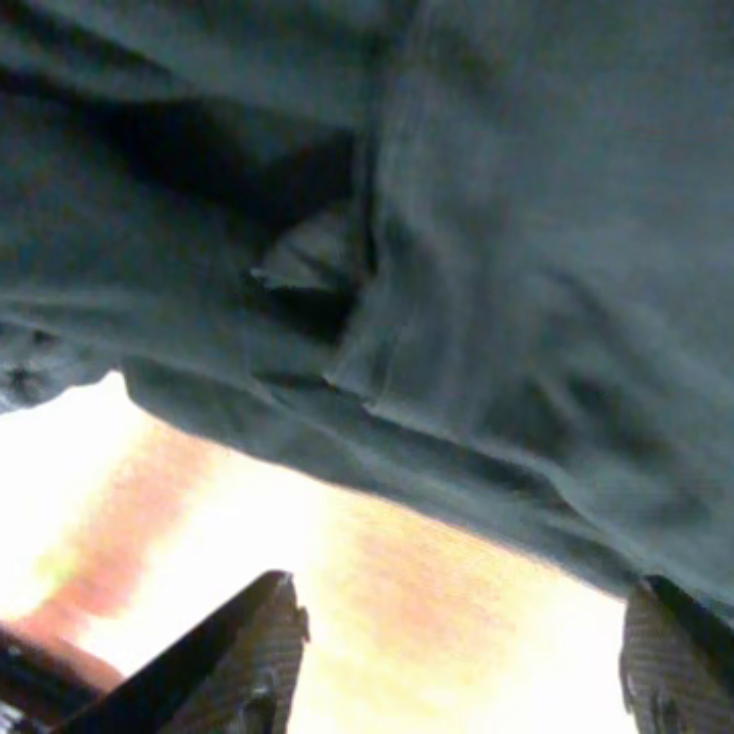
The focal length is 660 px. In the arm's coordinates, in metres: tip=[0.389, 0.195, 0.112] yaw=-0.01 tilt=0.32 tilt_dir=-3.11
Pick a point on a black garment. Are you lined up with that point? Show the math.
Black garment: pixel (686, 335)
Going straight down, the gripper lands at: (573, 355)
Error right in the image ≈ 0.027 m
Error up in the image ≈ 0.011 m
Image right, in the arm's axes = (cos(yaw), sin(yaw)) = (cos(-0.01), sin(-0.01)) = (1.000, -0.010)
Image up, in the arm's axes = (-sin(yaw), cos(yaw)) = (0.010, 1.000)
Move = error right × image right + error up × image up = 0.027 × (1.000, -0.010) + 0.011 × (0.010, 1.000) = (0.027, 0.011) m
Target = tip + move = (0.389, 0.195) + (0.027, 0.011) = (0.416, 0.206) m
Length of the move = √(0.027² + 0.011²) = 0.029 m
Lined up (within 0.02 m)? 0.029 ≥ 0.02, so no
